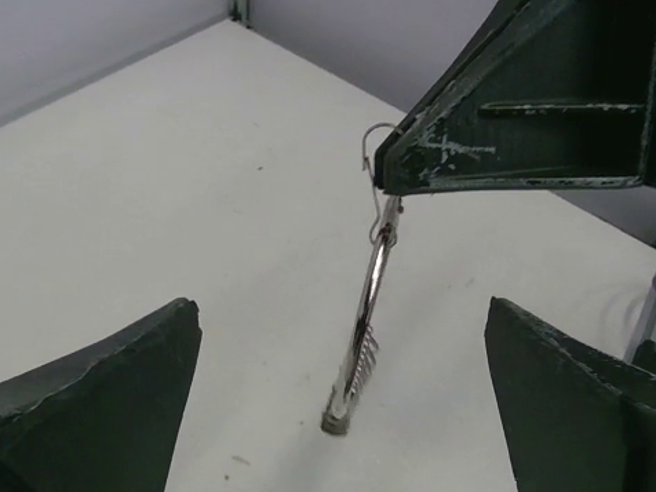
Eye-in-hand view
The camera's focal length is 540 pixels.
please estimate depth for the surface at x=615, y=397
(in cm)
About 8.0 cm
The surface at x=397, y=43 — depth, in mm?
About 759 mm
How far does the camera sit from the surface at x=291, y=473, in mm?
About 426 mm
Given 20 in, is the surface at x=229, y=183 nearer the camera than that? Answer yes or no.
No
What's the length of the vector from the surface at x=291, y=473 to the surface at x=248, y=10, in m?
About 0.734 m
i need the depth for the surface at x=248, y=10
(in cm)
About 88.4 cm
